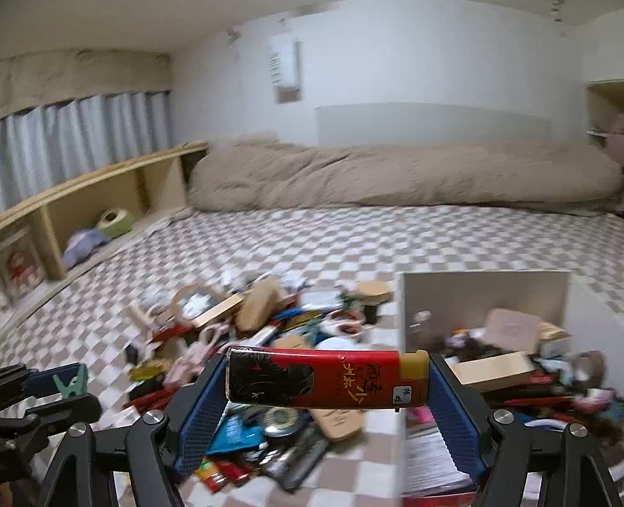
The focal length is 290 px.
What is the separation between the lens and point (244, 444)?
0.787ft

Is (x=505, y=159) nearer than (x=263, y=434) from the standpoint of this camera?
No

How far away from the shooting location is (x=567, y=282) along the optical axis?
285 mm

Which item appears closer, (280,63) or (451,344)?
(451,344)

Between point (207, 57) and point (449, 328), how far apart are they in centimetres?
167.7

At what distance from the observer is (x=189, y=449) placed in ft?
0.210

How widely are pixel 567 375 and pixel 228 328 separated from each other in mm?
481

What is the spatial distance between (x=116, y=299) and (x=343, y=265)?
560 millimetres

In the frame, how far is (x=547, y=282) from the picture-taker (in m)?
0.297

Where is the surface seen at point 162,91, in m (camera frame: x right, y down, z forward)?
(-0.861, -0.947, 1.324)

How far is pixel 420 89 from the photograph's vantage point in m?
1.091

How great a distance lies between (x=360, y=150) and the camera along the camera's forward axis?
1.146m

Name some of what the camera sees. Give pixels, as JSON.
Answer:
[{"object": "wooden shelf", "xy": [67, 221]}, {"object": "white container", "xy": [594, 334]}]

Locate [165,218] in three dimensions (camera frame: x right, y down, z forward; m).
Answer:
(-0.595, -0.151, 1.072)

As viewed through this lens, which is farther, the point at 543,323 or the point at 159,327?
the point at 159,327

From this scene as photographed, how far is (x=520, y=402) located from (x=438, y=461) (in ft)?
0.337

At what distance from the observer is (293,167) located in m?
1.158

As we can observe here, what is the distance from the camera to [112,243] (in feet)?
3.056
